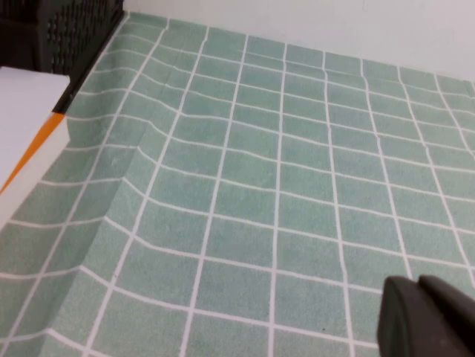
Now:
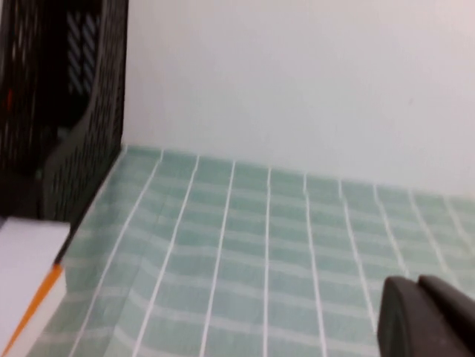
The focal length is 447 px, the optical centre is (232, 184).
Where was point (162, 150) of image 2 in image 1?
[169, 19]
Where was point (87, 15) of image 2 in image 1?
out of view
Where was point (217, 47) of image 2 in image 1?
out of view
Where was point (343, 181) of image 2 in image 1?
[365, 61]
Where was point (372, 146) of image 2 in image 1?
[401, 20]
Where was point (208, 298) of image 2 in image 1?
[219, 161]
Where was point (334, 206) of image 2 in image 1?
[354, 84]
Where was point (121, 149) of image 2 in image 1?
[123, 15]
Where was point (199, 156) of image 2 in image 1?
[209, 27]
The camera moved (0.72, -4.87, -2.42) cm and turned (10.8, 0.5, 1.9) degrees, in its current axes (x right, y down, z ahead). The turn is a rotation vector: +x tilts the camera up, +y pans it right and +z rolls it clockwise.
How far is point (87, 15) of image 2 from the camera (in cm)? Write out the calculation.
Same point in image 1: out of view, so can't triangulate
Depth: about 54.1 cm
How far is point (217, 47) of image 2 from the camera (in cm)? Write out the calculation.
Same point in image 1: out of view, so can't triangulate
Depth: about 55.9 cm
